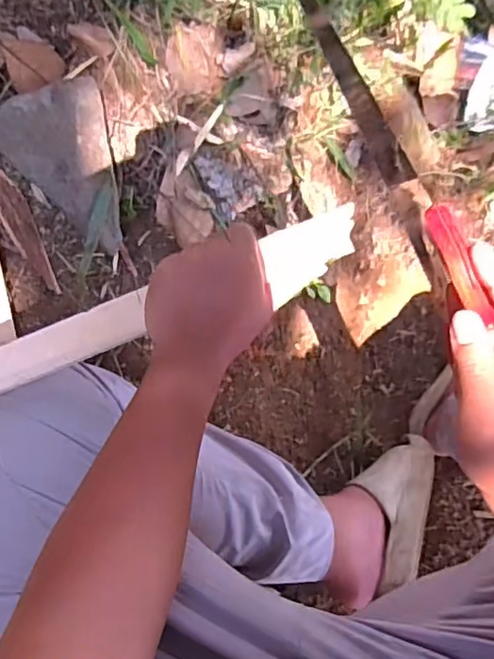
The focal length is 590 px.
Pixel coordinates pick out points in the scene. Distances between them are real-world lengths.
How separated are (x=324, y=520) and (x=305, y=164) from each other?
463 millimetres

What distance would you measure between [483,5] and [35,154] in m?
0.871

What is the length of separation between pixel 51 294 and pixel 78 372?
14.0 centimetres

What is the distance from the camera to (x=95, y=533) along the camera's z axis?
0.370 meters

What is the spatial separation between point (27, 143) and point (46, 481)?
0.339 metres

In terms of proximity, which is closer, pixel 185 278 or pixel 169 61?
pixel 185 278

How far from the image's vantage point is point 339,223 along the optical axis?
53.2 centimetres

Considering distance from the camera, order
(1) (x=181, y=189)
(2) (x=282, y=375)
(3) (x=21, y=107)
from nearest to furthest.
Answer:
(3) (x=21, y=107) < (1) (x=181, y=189) < (2) (x=282, y=375)

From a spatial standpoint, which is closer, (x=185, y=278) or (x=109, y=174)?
(x=185, y=278)

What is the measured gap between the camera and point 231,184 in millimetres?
736

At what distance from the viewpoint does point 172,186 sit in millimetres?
689

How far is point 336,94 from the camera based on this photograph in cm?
80.5

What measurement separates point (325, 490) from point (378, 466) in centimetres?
7.8

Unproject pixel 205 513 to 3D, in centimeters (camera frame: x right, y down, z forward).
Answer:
(-4.3, 18.7, 58.2)

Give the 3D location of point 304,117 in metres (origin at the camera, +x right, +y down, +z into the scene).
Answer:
(0.071, -0.269, 0.797)

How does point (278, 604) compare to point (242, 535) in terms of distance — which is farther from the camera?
point (242, 535)

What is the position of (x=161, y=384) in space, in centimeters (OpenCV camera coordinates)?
(-6.6, 4.2, 44.8)

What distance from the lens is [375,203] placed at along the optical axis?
0.900 m

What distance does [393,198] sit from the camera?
90.3cm

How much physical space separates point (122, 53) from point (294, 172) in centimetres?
26.3

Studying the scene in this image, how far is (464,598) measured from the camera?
0.476 metres

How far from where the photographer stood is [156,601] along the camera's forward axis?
370 mm

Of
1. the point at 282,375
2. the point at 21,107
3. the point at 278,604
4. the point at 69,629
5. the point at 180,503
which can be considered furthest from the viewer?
the point at 282,375
